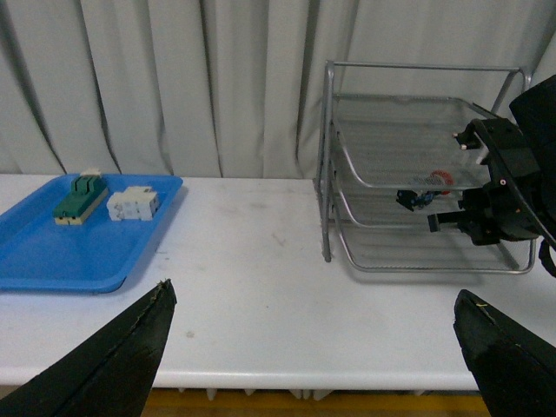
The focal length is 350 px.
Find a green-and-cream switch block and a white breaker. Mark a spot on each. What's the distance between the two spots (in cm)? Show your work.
Green-and-cream switch block: pixel (81, 195), depth ~ 62.8 cm
White breaker: pixel (133, 204), depth ~ 60.0 cm
Gap in the image plane ~ 10.9 cm
Depth gap = 62.8 - 60.0 = 2.8 cm
Distance = sqrt(gap in the image plane**2 + depth gap**2) = sqrt(10.9**2 + 2.8**2) = 11.3 cm
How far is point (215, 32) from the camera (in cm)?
59.5
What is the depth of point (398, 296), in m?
0.460
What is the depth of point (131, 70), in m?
0.619
